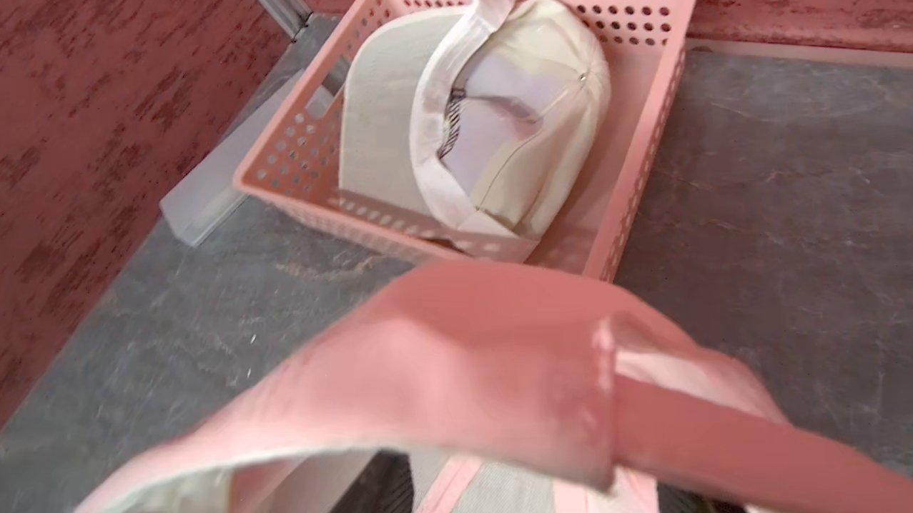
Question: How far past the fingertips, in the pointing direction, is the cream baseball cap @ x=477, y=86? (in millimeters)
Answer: 363 millimeters

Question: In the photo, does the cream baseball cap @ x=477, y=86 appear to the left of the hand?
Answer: Yes

